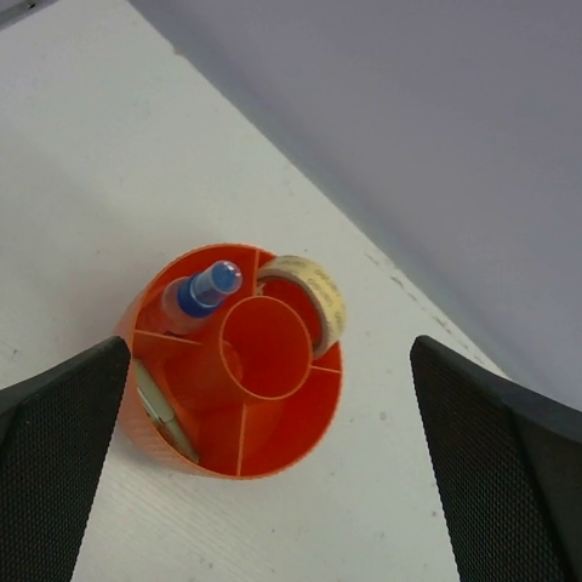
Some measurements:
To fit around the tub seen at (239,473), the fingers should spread 136 millimeters.
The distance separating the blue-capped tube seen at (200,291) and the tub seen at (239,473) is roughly 110 millimeters.
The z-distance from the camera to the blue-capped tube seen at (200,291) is 239 millimeters.
